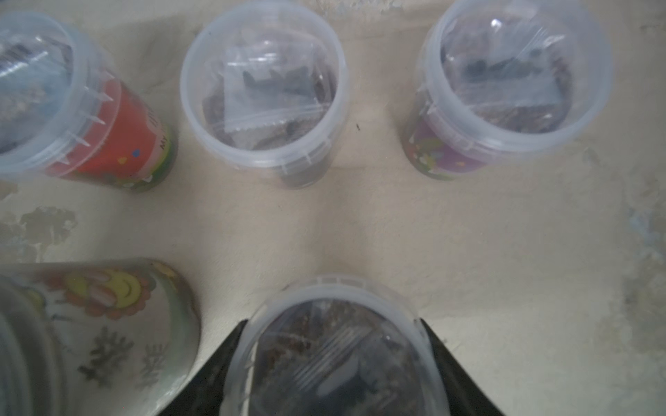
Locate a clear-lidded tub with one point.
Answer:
(334, 363)

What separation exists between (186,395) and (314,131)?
8.3cm

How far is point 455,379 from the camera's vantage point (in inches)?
2.59

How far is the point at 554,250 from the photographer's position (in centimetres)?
14.0

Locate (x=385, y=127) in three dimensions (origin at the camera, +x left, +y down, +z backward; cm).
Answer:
(-3.7, -4.9, -15.6)

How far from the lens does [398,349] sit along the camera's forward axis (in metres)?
0.07

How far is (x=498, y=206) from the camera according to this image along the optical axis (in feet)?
0.48

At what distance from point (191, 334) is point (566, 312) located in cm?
21.3

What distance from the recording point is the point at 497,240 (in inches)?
5.58

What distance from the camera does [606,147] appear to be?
0.15 m

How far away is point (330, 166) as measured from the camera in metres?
0.15

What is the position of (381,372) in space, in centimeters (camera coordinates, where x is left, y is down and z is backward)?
(-1.6, 4.7, -7.1)

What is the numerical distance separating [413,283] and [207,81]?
14.2 centimetres

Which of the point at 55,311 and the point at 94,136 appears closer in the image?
the point at 55,311

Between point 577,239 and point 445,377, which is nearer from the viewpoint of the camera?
point 445,377

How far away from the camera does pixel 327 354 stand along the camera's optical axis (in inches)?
2.86

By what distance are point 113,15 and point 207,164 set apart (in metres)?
0.15
